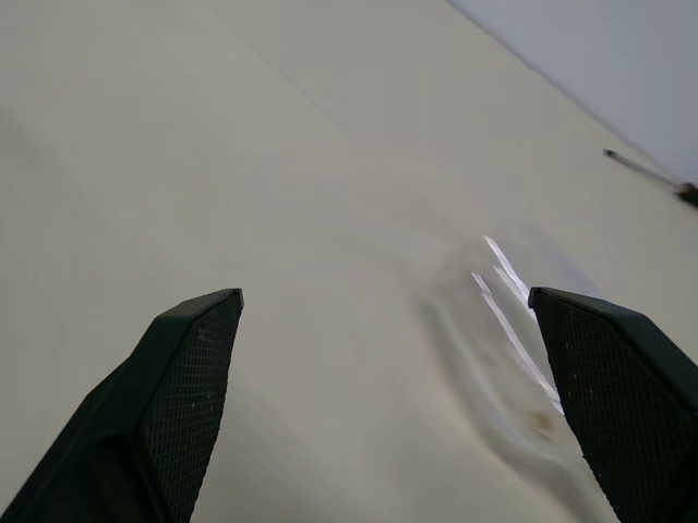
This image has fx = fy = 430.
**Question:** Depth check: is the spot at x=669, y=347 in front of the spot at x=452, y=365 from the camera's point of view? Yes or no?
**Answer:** yes

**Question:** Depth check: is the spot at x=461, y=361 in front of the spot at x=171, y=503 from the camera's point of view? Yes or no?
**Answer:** no

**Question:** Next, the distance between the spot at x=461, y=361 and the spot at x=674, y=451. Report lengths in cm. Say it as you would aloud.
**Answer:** sixteen centimetres

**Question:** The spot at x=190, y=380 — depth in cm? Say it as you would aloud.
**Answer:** seven centimetres

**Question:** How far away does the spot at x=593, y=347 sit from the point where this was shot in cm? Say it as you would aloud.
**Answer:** eight centimetres

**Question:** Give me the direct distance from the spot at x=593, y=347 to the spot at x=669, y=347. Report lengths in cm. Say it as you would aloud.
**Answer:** one centimetre

